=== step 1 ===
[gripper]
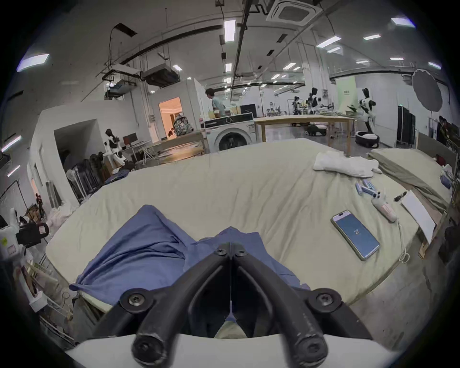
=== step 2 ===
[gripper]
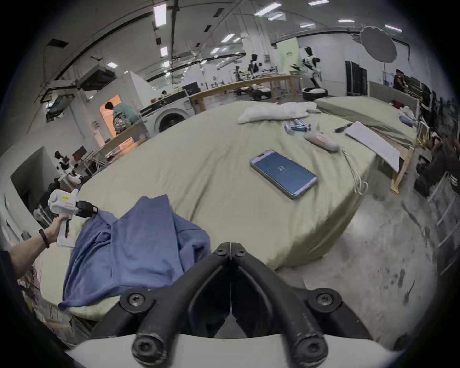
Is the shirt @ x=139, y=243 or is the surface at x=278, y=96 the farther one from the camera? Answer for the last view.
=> Farther: the surface at x=278, y=96
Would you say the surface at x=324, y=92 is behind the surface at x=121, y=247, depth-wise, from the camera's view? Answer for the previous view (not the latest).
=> yes
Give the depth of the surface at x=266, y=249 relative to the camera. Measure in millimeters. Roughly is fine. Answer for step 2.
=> It's roughly 179 millimetres from the lens.
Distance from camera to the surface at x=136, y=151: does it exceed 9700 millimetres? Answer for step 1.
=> no
